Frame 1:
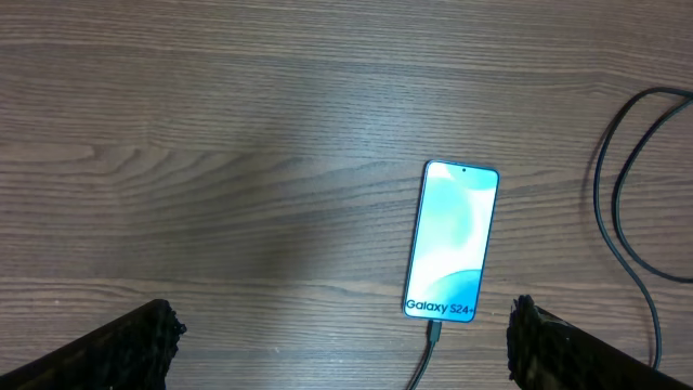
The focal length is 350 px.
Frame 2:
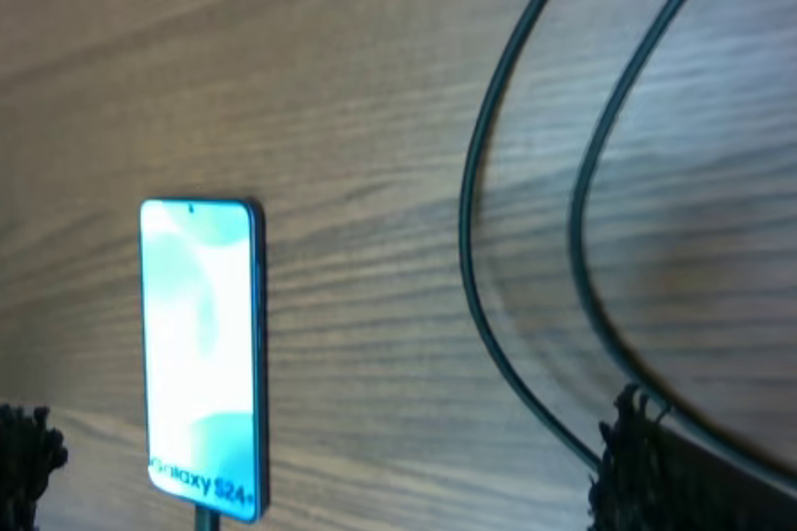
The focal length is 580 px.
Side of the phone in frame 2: left.
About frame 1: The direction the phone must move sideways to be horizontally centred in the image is left.
